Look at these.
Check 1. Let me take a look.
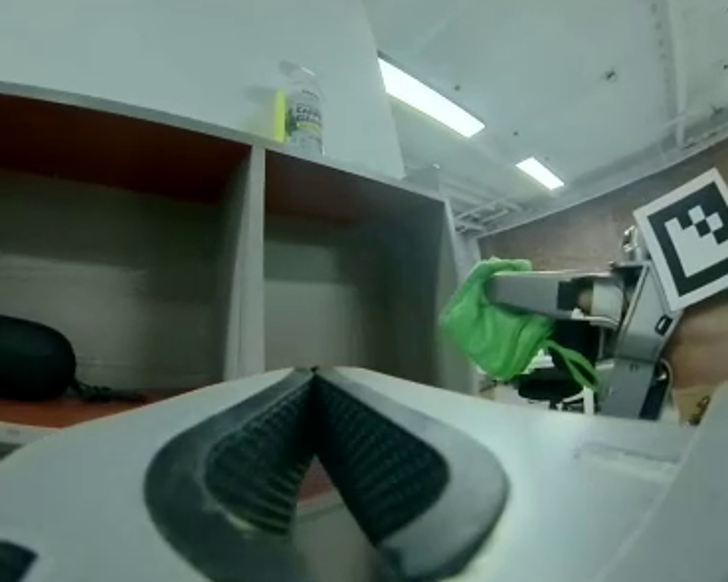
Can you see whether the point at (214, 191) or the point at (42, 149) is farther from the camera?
the point at (214, 191)

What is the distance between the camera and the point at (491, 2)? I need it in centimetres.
approx. 123.6 cm

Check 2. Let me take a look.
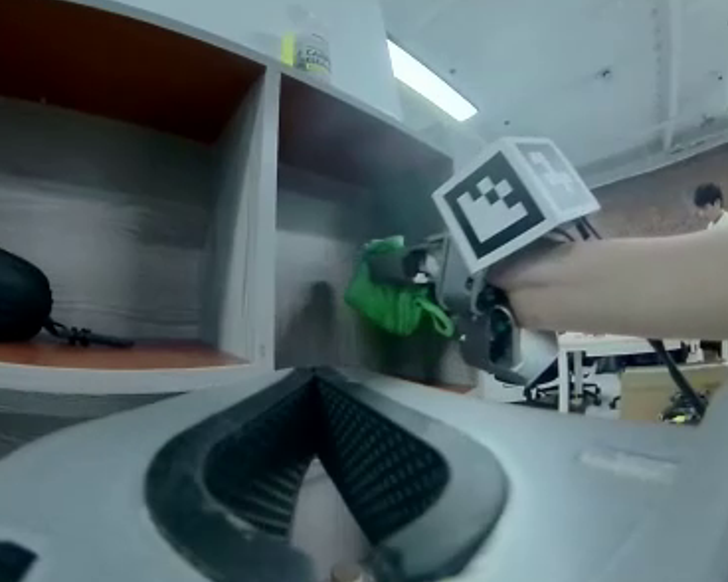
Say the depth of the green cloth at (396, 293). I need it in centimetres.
approx. 29.9 cm

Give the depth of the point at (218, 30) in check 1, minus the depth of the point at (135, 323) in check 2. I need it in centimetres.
10.7 cm

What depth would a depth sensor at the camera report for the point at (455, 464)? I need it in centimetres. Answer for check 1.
approx. 6.5 cm

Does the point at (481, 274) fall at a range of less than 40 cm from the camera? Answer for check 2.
yes

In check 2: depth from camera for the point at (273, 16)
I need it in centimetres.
approx. 31.5 cm

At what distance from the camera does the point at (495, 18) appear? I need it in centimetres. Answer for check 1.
approx. 135.2 cm

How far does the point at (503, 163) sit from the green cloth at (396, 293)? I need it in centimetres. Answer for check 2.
approx. 16.1 cm

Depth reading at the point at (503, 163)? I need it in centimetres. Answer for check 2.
approx. 17.0 cm

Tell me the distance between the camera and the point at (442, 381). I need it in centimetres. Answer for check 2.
approx. 36.4 cm

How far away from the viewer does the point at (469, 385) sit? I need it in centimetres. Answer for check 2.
approx. 34.2 cm

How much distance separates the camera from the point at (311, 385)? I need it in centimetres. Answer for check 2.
approx. 10.9 cm

